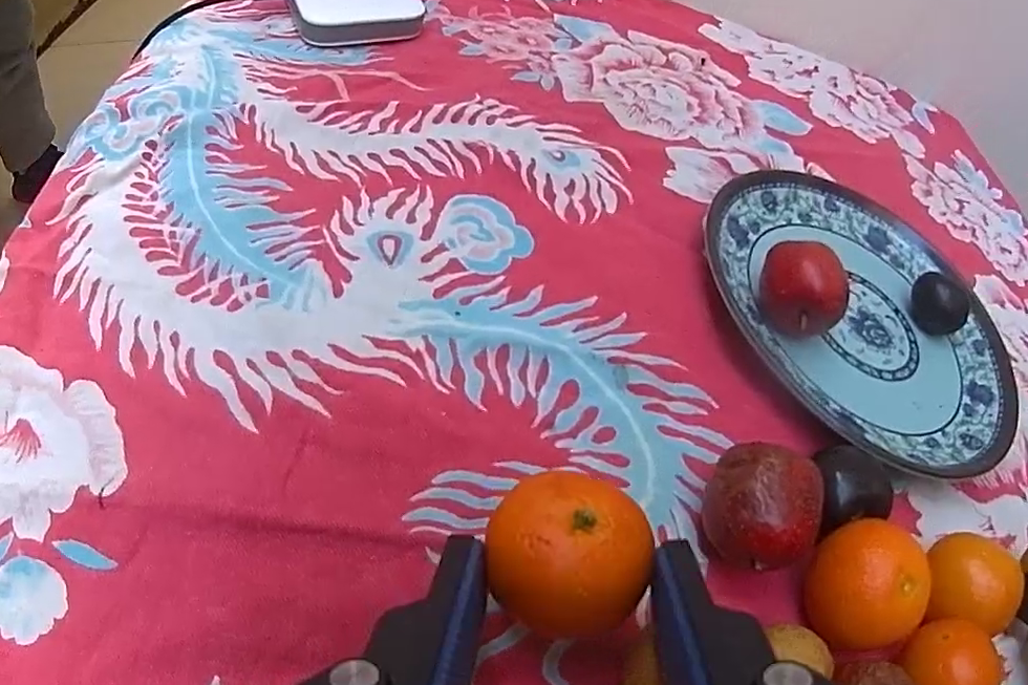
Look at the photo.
Q: gripper aperture needed for the orange at pixel x=569, y=547, in centimeters? A rough figure will do.
A: 3 cm
Q: Compute the depth of the blue patterned plate at pixel x=930, y=405 in camera coordinates. (Unit: centimeters) A rough figure will do.
A: 21 cm
Q: How far back from the lens is the dark red fruit at pixel x=761, y=514, in centimeters? A rough figure will do.
A: 14 cm
